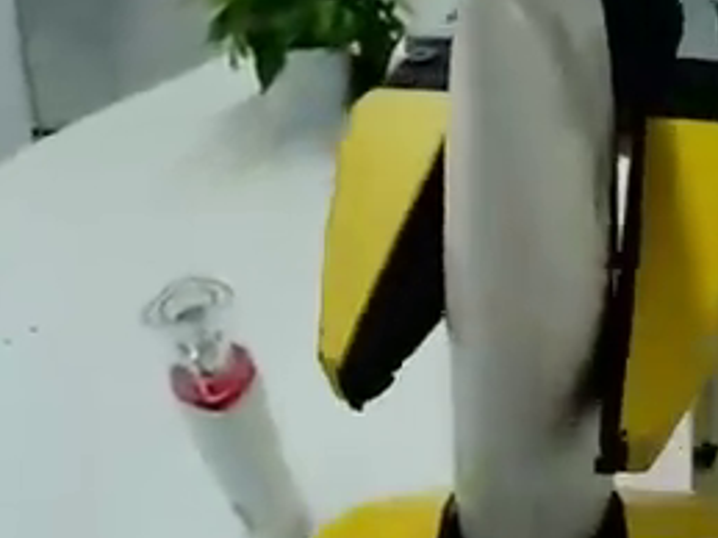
Q: What's the camera depth reading for the spot at (353, 414)? Roughly is fine. Reply in plain English.
A: Roughly 418 mm.
Q: At what distance from the camera does the spot at (162, 447) appear? Roughly is fine. Reply in plain English.
A: The camera is 403 mm from the spot at (162, 447).
Q: How far are the spot at (206, 137) and the spot at (494, 134) from each other? Roughly is fine. Reply in plain English.
A: About 953 mm apart.
Q: Work out how far the spot at (353, 414) is from the spot at (500, 273). Roughly is fine. Reply in plain English.
A: Looks like 359 mm.
Q: Camera distance of the spot at (320, 159)? Roughly is fine. Reply in plain English.
A: Close to 830 mm.
Q: Is it the spot at (494, 134) or the spot at (206, 137) that's closer to the camera? Reply in plain English.
A: Going with the spot at (494, 134).
Q: distance camera the spot at (500, 273)
Roughly is fine. Reply in plain English.
A: About 75 mm from the camera.
